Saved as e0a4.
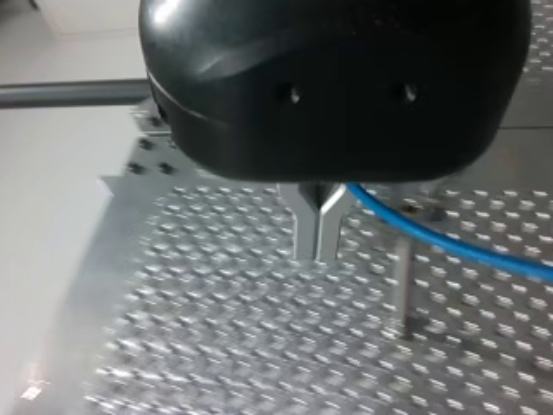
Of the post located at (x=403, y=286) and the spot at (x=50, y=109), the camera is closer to the post located at (x=403, y=286).
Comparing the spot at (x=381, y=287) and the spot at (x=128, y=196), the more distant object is the spot at (x=128, y=196).
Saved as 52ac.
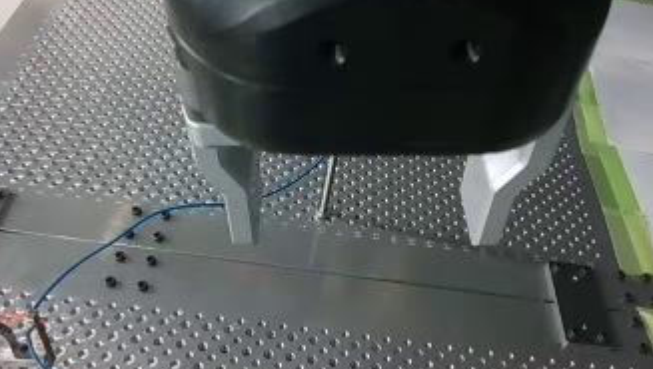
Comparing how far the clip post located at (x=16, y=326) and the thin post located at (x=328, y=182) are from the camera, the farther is the thin post.
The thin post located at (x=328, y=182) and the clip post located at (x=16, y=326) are 13 in apart.
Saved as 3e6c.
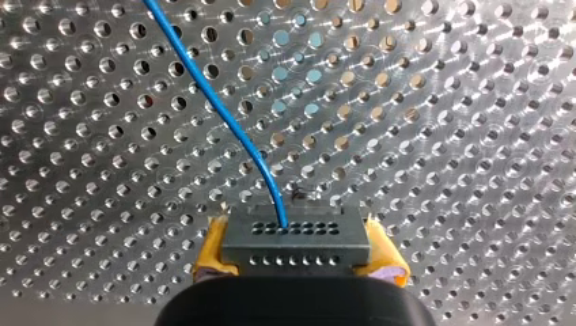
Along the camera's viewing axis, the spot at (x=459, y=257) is 11 in out.
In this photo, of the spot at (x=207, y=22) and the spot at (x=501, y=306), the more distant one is the spot at (x=501, y=306).
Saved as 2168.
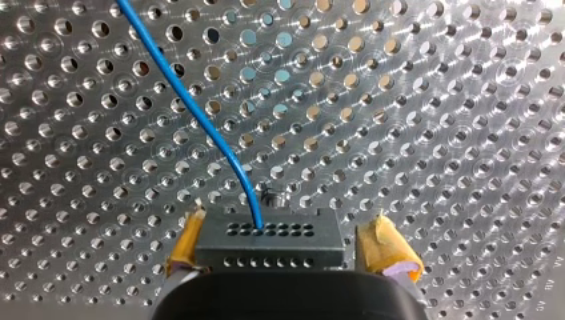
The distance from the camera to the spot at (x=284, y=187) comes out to 10 in.
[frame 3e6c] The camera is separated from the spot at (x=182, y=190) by 11 in.
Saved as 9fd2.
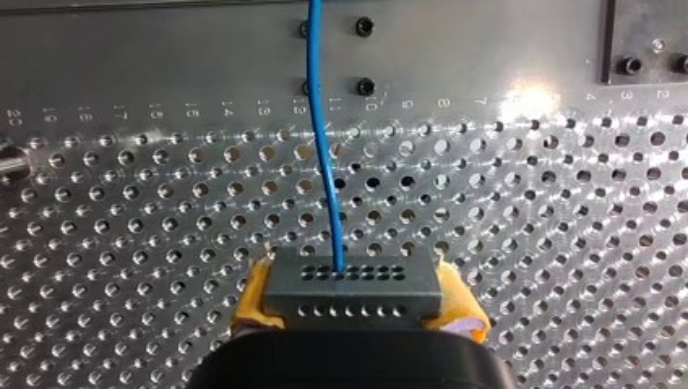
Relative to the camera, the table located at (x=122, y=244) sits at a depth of 12 in.
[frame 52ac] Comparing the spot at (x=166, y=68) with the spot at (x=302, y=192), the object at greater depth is the spot at (x=166, y=68).
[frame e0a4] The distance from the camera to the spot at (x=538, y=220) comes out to 15 in.
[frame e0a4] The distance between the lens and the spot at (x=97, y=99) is 24 in.
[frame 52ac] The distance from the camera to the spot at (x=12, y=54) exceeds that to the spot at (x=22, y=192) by 6 in.
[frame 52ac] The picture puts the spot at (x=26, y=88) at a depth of 29 in.
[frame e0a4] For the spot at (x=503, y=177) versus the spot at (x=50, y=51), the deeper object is the spot at (x=50, y=51).
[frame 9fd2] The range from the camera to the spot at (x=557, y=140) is 11 in.
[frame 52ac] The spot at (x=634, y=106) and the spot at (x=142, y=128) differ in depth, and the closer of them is the spot at (x=142, y=128).
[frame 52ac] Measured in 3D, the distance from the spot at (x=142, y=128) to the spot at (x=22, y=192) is 6 in.
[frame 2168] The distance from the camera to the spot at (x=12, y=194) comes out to 10 in.
